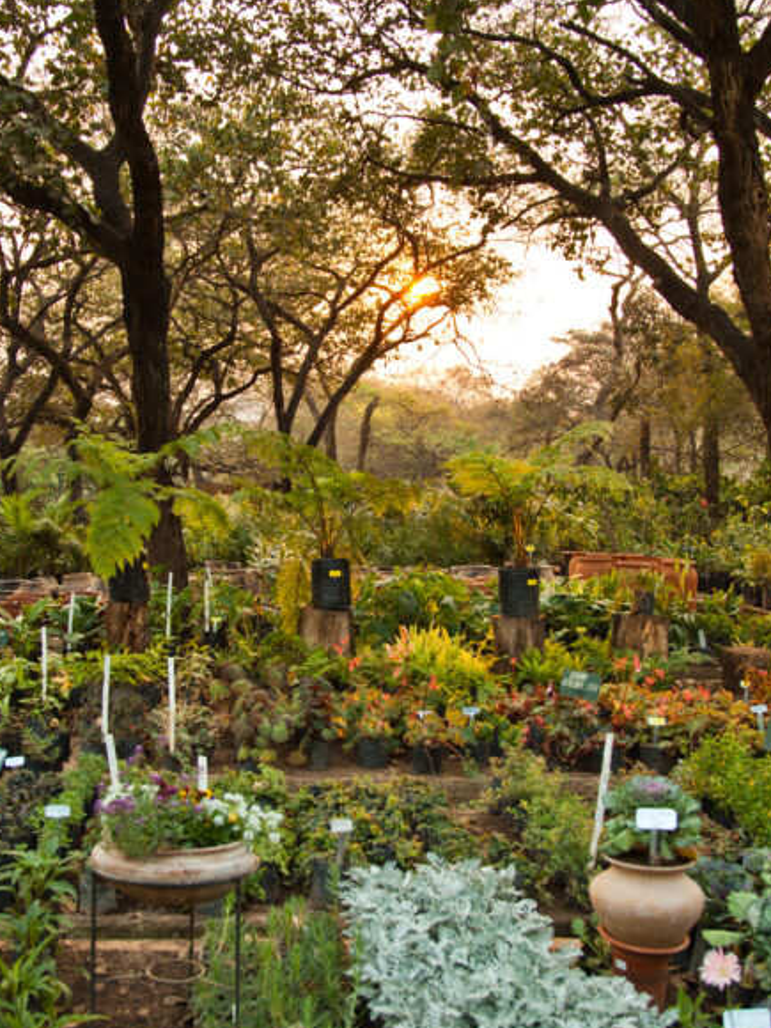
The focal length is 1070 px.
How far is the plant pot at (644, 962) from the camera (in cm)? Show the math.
Edge pixels: (598, 932), (689, 944)
Real size ≈ 30.3 cm
Size in pixels = √((689 - 598)² + (944 - 932)²) = 92 px
Distance = focal length × real size / size in pixels = 1070 × 30.3 / 92 = 352.4 cm
